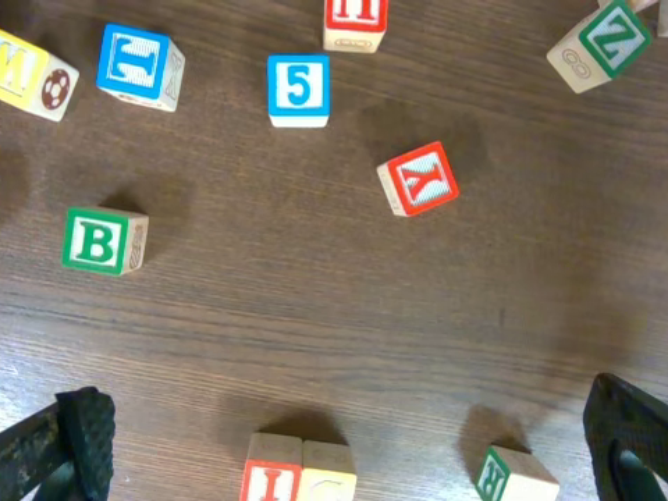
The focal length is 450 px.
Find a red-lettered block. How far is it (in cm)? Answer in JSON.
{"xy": [418, 178], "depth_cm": 22.8}
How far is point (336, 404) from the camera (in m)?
0.270
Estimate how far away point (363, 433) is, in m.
0.273
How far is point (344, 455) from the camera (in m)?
0.261
